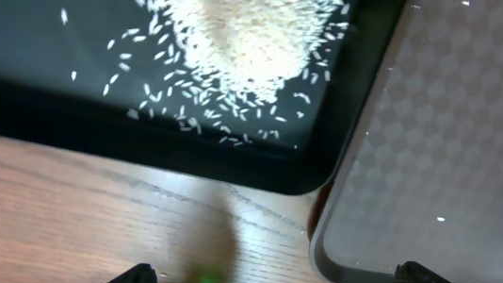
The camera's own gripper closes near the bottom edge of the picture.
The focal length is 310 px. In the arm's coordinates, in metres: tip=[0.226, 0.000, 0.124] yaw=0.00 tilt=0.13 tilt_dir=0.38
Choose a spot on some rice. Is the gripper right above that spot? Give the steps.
Rice: pixel (243, 47)
Where the gripper would land: (251, 143)
Offset right in the picture ~ -0.004 m
Offset up in the picture ~ 0.063 m
Picture right, in the arm's axes = (cos(yaw), sin(yaw)) = (cos(0.00), sin(0.00)) = (1.000, 0.000)
Picture up, in the arm's axes = (-sin(yaw), cos(yaw)) = (0.000, 1.000)
Move = offset right * picture right + offset up * picture up = -0.004 * (1.000, 0.000) + 0.063 * (0.000, 1.000) = (-0.004, 0.063) m
Goal = tip + move = (0.226, 0.000) + (-0.004, 0.063) = (0.222, 0.063) m
Length of the move = sqrt((-0.004)**2 + 0.063**2) = 0.063 m
Lined up (within 0.02 m)? 0.063 >= 0.02, so no
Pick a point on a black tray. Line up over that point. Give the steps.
Black tray: pixel (65, 104)
Where the gripper would land: (251, 143)
Offset right in the picture ~ -0.117 m
Offset up in the picture ~ 0.030 m
Picture right, in the arm's axes = (cos(yaw), sin(yaw)) = (cos(0.00), sin(0.00)) = (1.000, 0.000)
Picture up, in the arm's axes = (-sin(yaw), cos(yaw)) = (0.000, 1.000)
Move = offset right * picture right + offset up * picture up = -0.117 * (1.000, 0.000) + 0.030 * (0.000, 1.000) = (-0.117, 0.030) m
Goal = tip + move = (0.226, 0.000) + (-0.117, 0.030) = (0.109, 0.030) m
Length of the move = sqrt((-0.117)**2 + 0.030**2) = 0.121 m
Lined up before the move (within 0.02 m)? 0.121 >= 0.02, so no
